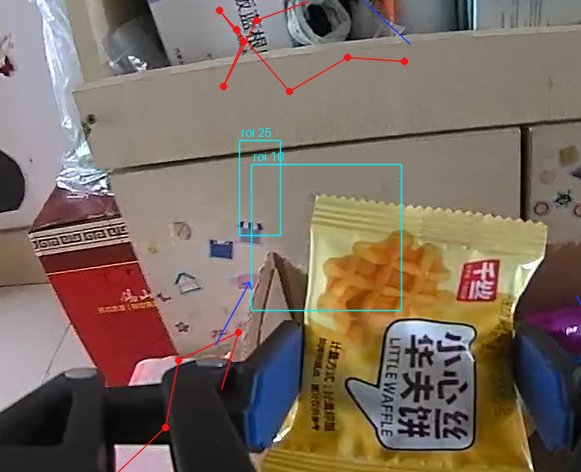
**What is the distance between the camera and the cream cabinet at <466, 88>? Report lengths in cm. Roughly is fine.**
32 cm

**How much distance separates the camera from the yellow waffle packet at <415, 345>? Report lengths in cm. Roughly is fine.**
14 cm

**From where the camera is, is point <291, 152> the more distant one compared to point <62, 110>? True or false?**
false

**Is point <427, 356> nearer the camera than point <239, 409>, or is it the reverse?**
point <239, 409>

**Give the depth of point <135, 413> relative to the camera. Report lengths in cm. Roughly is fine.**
10 cm

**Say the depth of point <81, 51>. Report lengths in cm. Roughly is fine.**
35 cm

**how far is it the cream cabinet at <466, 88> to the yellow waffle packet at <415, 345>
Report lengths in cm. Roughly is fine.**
22 cm

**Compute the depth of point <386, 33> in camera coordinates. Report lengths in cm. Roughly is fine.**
33 cm

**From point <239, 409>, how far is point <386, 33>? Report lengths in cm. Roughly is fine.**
27 cm

